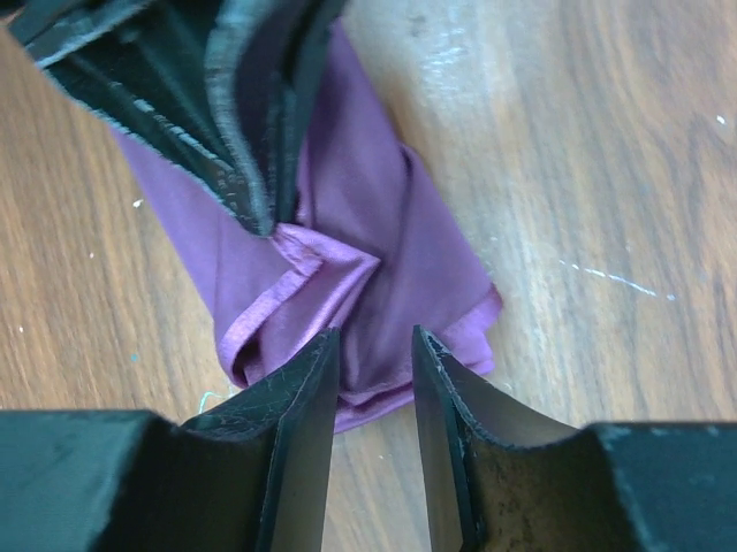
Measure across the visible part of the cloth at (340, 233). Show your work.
Actual span ≈ 9.7 cm
Edges: (206, 302), (432, 187)
Apparent span = √((432 - 206)² + (302 - 187)²) = 254 px
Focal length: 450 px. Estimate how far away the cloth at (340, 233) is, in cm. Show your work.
Distance from the camera = focal length × actual span / apparent span = 450 × 9.7 / 254 = 17.2 cm
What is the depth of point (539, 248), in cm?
17.3
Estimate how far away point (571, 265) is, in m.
0.172
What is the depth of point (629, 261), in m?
0.170
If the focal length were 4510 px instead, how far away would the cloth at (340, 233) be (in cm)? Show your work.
Distance from the camera = focal length × actual span / apparent span = 4510 × 9.7 / 254 = 172.2 cm
